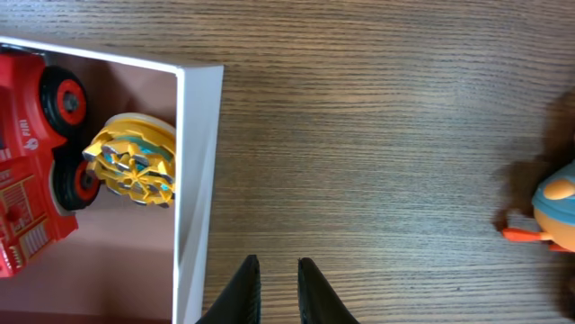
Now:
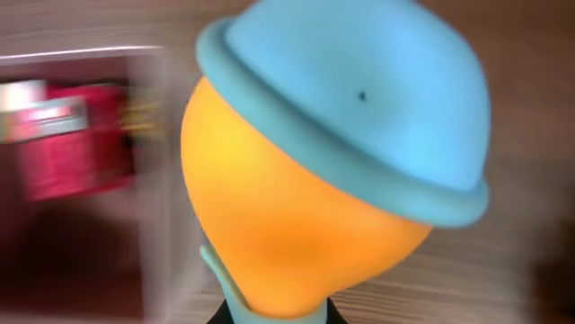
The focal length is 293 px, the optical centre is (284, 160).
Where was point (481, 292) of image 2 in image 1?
[517, 266]
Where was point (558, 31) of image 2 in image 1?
out of view
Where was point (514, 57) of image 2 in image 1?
out of view
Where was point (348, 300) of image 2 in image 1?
[381, 291]
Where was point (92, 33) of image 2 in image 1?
out of view
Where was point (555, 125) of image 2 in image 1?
out of view
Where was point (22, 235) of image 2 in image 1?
out of view
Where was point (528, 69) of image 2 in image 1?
out of view
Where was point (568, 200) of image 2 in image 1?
out of view
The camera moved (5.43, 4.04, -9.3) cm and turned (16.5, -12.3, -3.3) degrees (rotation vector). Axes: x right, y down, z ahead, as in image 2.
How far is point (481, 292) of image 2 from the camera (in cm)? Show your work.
In image 1: (517, 266)
Lens distortion: small
Corrected for the turn = (517, 266) rotated by (-16.5, 12.3, 3.3) degrees = (702, 449)
Shift in x = 702 - 481 = 221 px
Pixels from centre = 702 - 284 = 418 px
Depth = (focal length * move right - pixels from centre * move ahead) / shift = (293 * 5.43 - 418 * (-9.3)) / 221 = (1590.99 - (-3887.4)) / 221 = 5478.39 / 221 = 24.8 cm
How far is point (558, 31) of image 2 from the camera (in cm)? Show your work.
In image 1: out of view, so can't triangulate
Depth: about 23.1 cm
